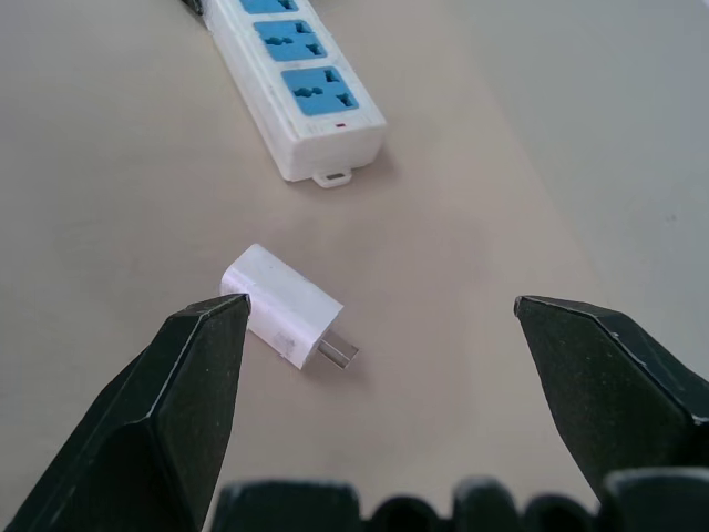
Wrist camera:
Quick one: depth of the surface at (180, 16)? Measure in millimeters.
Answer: 286 millimeters
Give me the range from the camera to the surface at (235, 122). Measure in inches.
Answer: 10.1 inches
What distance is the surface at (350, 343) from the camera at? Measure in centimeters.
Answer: 21.0 centimeters
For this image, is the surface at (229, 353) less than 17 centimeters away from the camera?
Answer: yes
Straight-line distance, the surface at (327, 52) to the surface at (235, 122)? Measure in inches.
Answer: 2.6 inches
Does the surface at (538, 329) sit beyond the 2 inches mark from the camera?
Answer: yes
